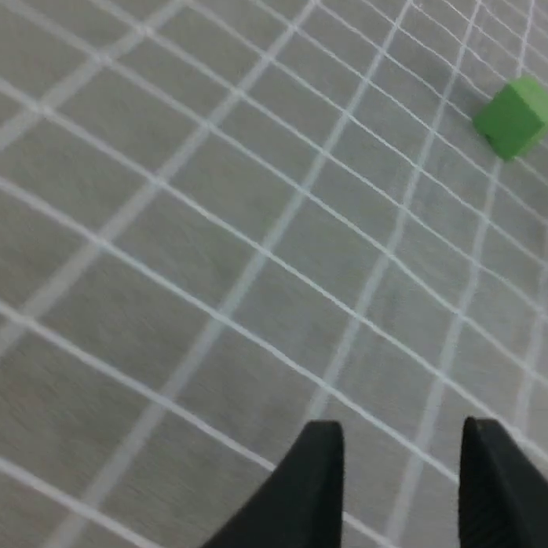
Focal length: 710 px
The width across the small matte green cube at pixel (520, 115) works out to 4.7 cm.
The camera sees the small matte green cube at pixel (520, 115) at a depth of 41.6 cm.
